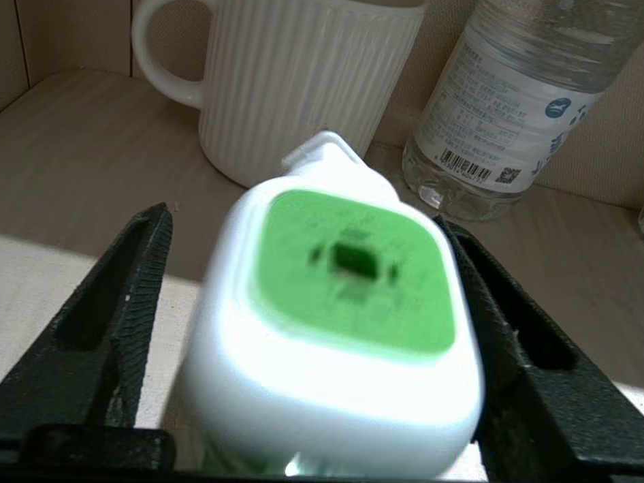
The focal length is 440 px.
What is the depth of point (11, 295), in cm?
16.2
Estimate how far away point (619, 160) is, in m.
0.28
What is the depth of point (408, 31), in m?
0.20
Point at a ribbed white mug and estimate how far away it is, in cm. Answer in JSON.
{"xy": [308, 50], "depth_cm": 18.8}
